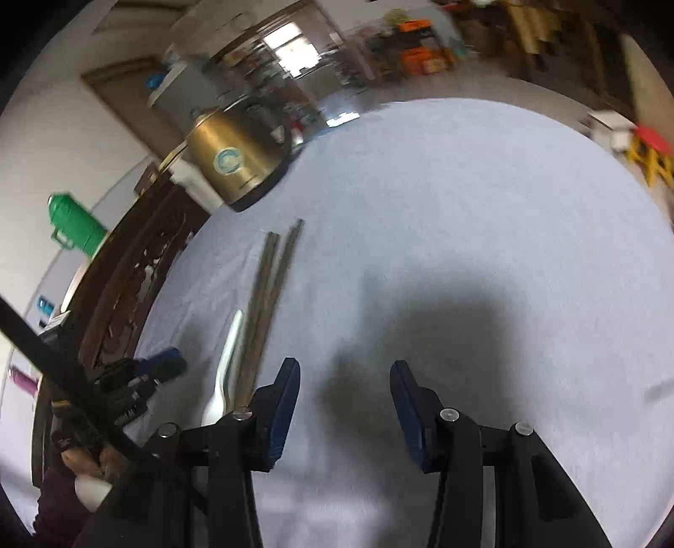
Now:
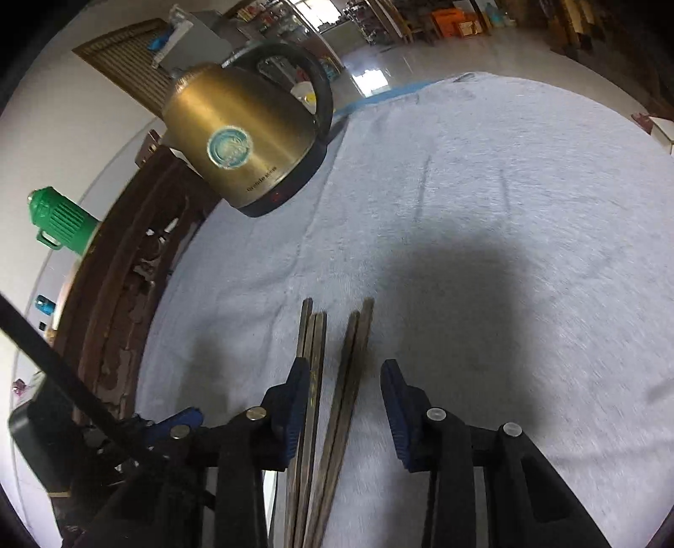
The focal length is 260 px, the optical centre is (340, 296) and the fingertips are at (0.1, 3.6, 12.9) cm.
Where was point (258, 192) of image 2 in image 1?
[244, 190]
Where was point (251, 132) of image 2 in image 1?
[242, 152]
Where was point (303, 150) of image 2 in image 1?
[272, 165]
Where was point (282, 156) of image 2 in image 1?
[259, 168]
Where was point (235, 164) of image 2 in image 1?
[231, 171]
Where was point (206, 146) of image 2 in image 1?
[214, 160]
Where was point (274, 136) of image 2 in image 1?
[255, 155]
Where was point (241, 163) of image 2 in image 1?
[235, 171]
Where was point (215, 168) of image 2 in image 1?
[217, 175]
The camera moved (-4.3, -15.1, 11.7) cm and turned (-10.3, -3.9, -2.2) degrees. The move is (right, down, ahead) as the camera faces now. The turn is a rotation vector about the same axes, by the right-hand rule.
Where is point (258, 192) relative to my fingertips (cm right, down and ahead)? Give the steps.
In image 1: (244, 190)
Lens distortion: too large to triangulate
Estimated depth ≈ 27.6 cm
Right of the camera ≈ -9.7 cm
Down from the camera ≈ -12.3 cm
Offset = (right, down, depth) - fingertips = (-9.7, -12.3, 27.6) - (0.1, 3.6, 12.9) = (-9.8, -15.9, 14.7) cm
Between the fingers? no
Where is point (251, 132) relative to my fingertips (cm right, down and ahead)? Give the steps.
In image 1: (242, 152)
Lens distortion: too large to triangulate
Estimated depth ≈ 22.5 cm
Right of the camera ≈ -9.6 cm
Down from the camera ≈ -17.6 cm
Offset = (right, down, depth) - fingertips = (-9.6, -17.6, 22.5) - (0.1, 3.6, 12.9) = (-9.7, -21.2, 9.6) cm
Between the fingers? no
